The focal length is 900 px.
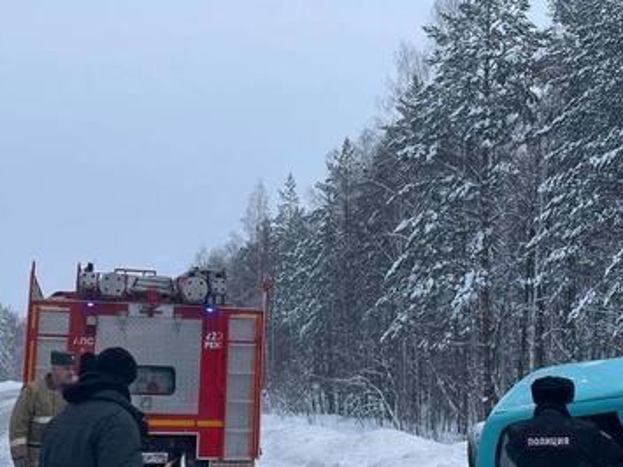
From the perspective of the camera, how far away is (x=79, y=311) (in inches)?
413

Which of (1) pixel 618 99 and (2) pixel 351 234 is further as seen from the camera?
(2) pixel 351 234

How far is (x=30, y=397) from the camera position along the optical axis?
8.59 meters

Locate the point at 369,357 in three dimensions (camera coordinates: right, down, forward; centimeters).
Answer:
(257, 546, 3950)

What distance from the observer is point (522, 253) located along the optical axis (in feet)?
95.1

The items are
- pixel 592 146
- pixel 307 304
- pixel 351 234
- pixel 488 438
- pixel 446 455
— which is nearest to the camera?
pixel 488 438

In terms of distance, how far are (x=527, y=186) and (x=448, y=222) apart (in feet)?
17.8

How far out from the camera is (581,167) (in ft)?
84.3

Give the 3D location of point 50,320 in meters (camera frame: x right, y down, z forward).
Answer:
(-2.97, 0.99, 10.38)

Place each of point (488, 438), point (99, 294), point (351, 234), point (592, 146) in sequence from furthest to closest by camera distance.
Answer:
point (351, 234) > point (592, 146) > point (99, 294) > point (488, 438)

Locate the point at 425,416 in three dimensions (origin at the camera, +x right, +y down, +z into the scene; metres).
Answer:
(4.62, 7.41, 36.04)

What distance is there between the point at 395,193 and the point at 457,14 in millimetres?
7248

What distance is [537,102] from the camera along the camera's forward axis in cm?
2663

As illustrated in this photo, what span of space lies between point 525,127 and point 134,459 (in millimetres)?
26062

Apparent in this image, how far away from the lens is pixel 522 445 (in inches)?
226

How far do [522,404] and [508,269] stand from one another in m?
22.9

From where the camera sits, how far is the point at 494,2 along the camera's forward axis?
1047 inches

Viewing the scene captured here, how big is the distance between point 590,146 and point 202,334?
17.9m

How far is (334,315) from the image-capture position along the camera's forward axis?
132 ft

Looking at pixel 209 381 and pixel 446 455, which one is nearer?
pixel 209 381

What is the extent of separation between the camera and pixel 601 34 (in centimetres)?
2704

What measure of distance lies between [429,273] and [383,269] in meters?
9.44

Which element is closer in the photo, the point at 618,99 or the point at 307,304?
the point at 618,99
